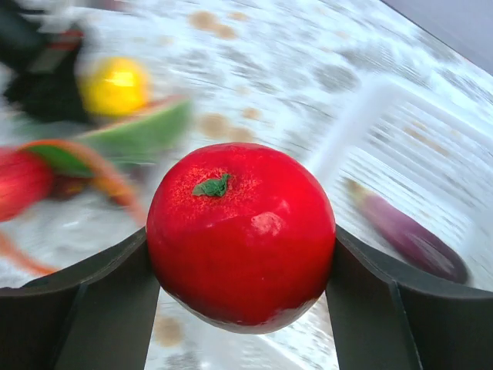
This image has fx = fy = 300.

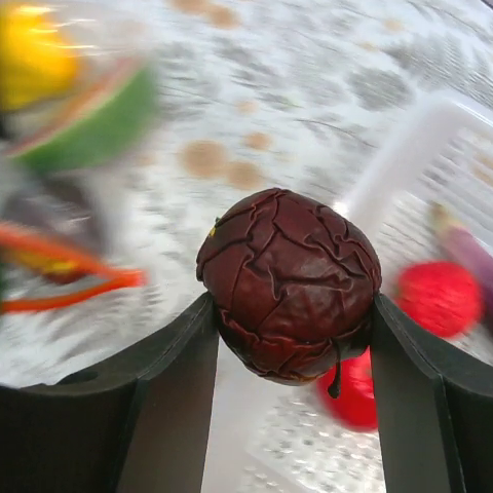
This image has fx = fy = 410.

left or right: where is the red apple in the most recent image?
right
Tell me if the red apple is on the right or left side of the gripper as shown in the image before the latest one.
left
